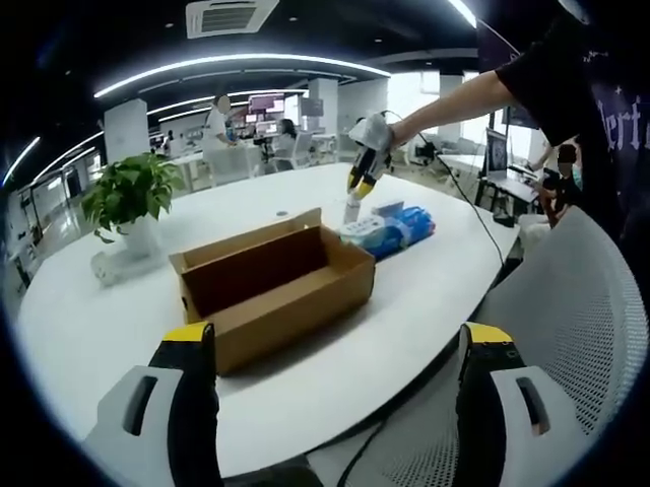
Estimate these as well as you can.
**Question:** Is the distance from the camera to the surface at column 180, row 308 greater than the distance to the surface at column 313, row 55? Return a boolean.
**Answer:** False

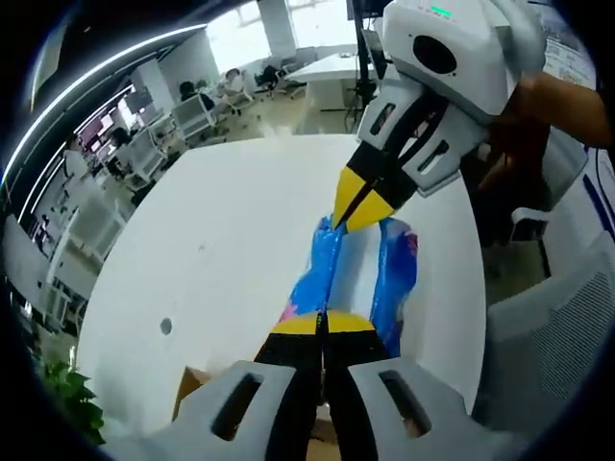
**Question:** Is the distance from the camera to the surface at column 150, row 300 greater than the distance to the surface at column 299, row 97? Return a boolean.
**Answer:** False

